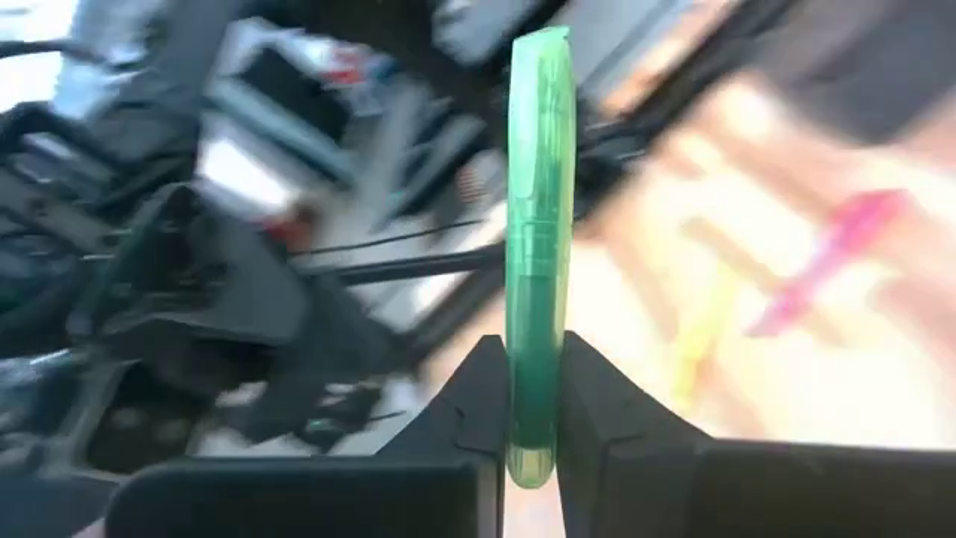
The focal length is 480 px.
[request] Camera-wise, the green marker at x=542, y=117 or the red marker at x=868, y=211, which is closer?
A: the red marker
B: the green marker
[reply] B
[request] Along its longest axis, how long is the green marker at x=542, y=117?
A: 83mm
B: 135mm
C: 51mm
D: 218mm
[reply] A
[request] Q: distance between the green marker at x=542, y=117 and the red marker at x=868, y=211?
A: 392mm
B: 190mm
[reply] A
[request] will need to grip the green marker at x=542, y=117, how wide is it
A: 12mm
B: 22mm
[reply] A
